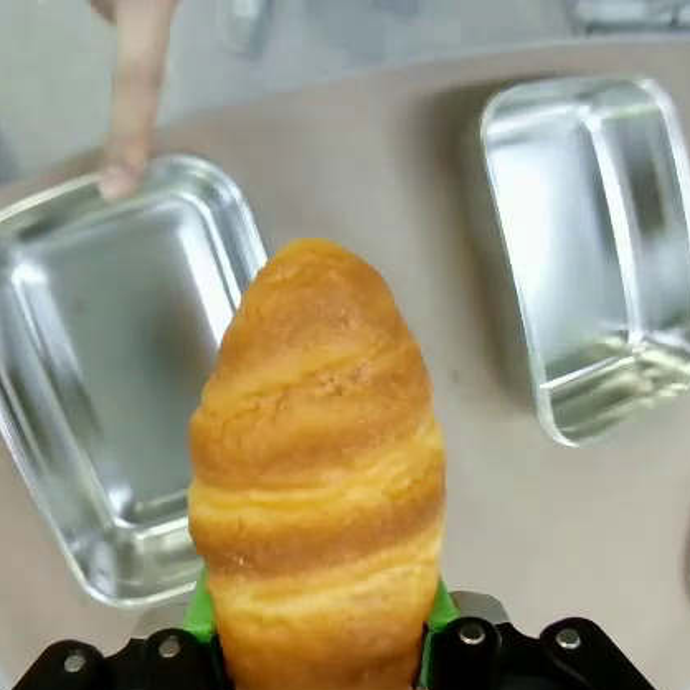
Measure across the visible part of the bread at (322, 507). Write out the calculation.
Actual size ~ 4.9 cm
Endpoints: (190, 507), (444, 507)
Apparent size = 444 - 190 = 254 px
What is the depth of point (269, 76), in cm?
107.9
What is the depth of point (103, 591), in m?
0.26
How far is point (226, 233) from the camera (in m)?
0.27
